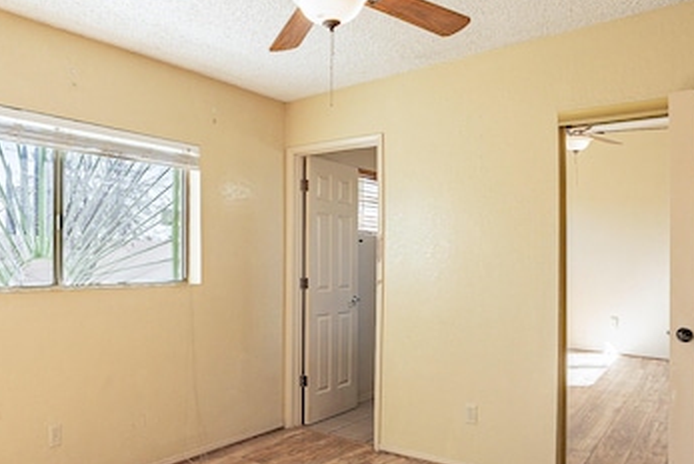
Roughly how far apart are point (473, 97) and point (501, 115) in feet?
0.74

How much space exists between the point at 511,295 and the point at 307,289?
5.52ft

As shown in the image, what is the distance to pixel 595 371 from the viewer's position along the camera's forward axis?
182 inches

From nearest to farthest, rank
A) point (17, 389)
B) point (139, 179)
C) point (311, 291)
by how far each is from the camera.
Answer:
point (17, 389) → point (139, 179) → point (311, 291)

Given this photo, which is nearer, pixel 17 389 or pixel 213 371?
pixel 17 389

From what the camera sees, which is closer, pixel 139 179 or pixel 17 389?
pixel 17 389

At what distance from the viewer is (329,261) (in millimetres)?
4857

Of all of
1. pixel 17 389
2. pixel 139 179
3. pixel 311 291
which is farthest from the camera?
pixel 311 291

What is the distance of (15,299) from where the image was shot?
107 inches

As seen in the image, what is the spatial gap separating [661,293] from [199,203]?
139 inches

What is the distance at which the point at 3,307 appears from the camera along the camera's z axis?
8.70ft

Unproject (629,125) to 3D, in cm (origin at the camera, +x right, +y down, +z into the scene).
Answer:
(158, -60, 347)

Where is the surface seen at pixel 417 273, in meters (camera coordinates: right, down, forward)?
(0.45, 0.29, 3.91)

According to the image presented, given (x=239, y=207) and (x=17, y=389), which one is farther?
(x=239, y=207)

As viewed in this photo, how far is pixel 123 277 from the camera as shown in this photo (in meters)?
3.37

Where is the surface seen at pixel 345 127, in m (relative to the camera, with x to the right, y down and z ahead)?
(-0.04, -0.78, 4.27)

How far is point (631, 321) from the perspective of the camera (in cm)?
482

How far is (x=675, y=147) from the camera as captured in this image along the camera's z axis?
9.92ft

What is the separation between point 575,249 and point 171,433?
3.23 meters

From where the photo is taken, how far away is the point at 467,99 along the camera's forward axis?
3.74 meters

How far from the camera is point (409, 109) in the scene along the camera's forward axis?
3966 mm

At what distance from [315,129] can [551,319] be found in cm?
220

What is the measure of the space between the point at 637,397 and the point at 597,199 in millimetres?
1566
